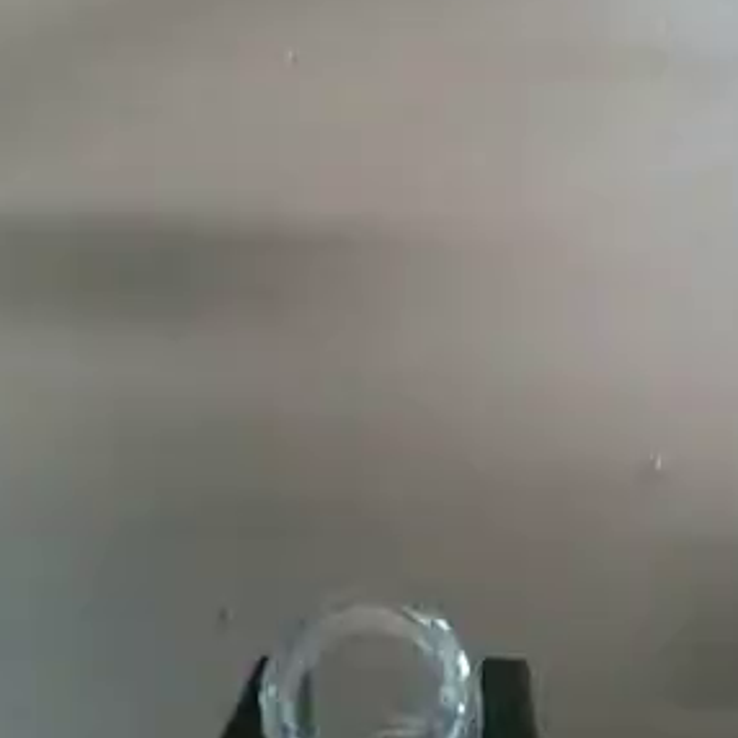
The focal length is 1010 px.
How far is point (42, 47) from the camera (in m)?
0.346
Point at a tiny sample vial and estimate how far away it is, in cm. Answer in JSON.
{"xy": [372, 687], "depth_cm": 13.0}
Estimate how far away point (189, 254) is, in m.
0.313
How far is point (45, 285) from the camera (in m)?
0.313
